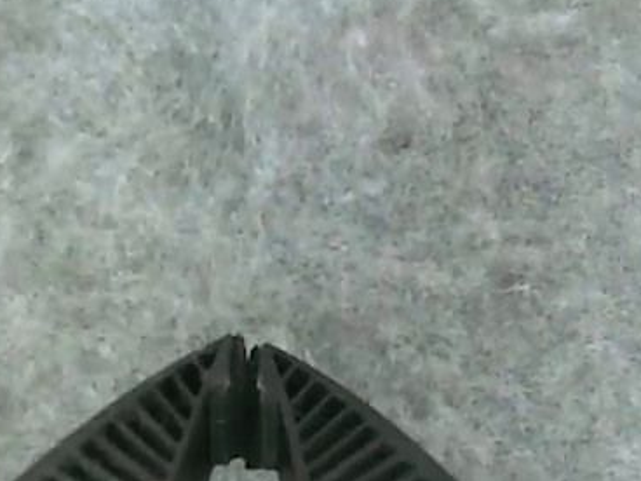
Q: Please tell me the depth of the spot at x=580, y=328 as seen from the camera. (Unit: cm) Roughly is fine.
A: 16 centimetres
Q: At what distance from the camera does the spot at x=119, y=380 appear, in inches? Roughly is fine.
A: 5 inches
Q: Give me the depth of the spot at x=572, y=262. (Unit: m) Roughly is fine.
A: 0.16 metres
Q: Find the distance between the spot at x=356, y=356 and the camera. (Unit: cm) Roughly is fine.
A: 15 centimetres
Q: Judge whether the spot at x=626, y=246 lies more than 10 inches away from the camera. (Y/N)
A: N
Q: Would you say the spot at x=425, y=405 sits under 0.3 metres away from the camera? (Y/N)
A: Y
